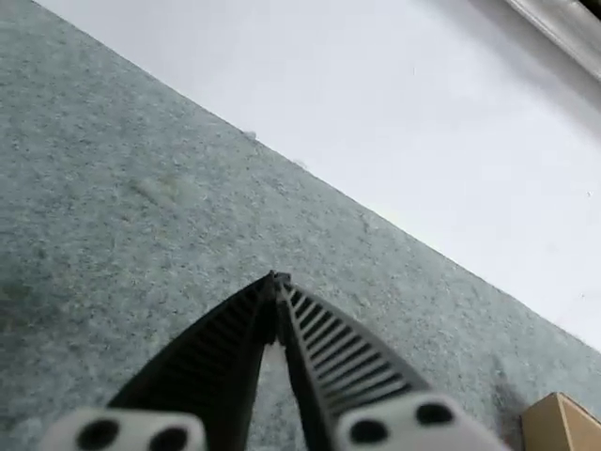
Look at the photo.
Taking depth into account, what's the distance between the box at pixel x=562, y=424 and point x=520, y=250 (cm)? Roughly 22.9 centimeters
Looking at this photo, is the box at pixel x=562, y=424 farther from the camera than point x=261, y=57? No
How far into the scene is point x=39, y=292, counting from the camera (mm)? Roughly 216 millimeters
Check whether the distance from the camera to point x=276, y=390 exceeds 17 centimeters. Yes
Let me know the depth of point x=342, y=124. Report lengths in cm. Roughly 44.9 centimeters
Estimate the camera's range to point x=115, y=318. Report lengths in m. Roughly 0.228 meters
